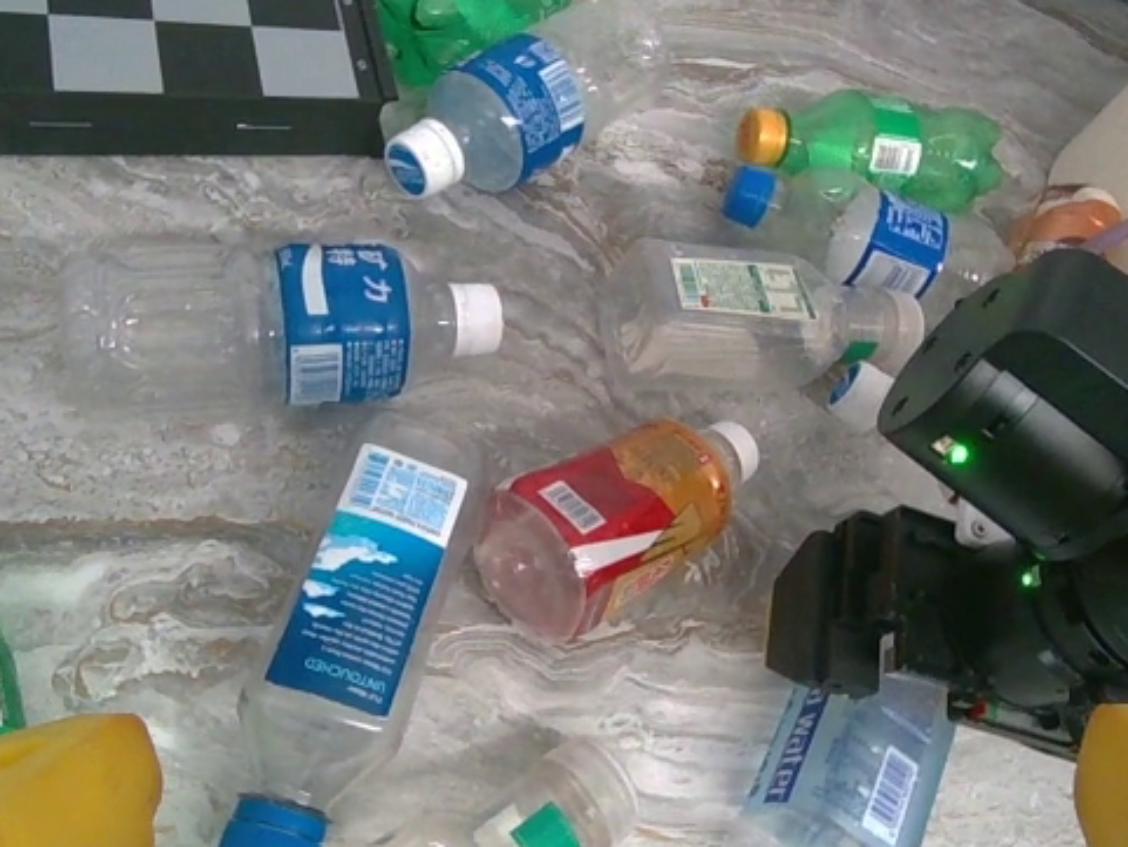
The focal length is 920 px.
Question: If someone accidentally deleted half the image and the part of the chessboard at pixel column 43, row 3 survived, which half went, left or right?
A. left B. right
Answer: B

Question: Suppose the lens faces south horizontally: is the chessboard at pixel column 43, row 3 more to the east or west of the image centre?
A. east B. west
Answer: A

